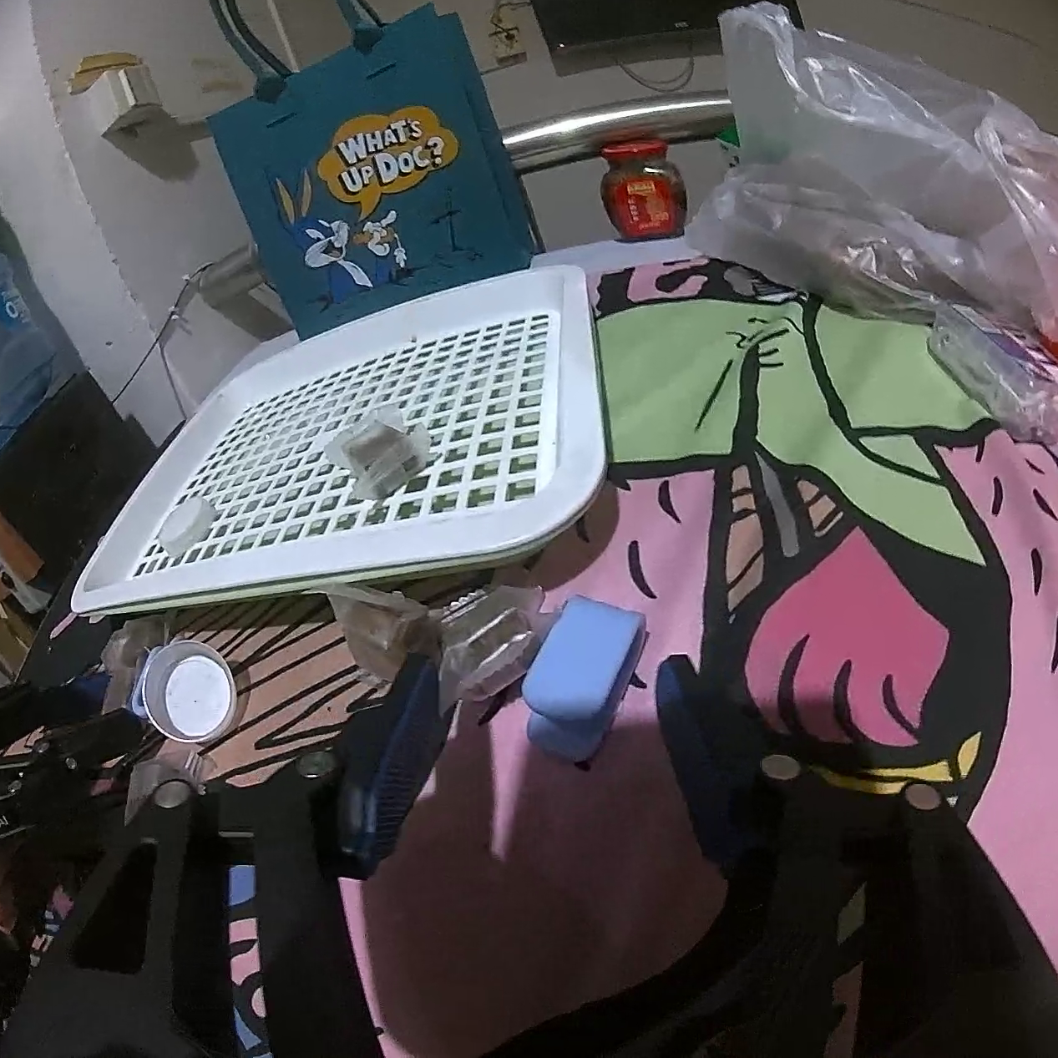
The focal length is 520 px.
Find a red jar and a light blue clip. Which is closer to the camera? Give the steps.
Red jar: at (645, 192), depth: about 39.7 cm
Light blue clip: at (583, 683), depth: about 11.8 cm
Depths: 11.8 < 39.7
Closer to the camera: light blue clip
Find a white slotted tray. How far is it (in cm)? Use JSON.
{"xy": [574, 374], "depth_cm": 19.7}
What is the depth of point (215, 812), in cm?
6.5
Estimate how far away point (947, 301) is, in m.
0.188
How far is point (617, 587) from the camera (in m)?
0.165
